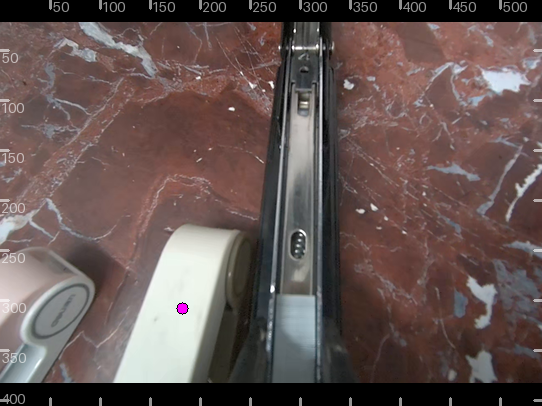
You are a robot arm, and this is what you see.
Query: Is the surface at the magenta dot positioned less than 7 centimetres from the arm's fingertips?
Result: yes
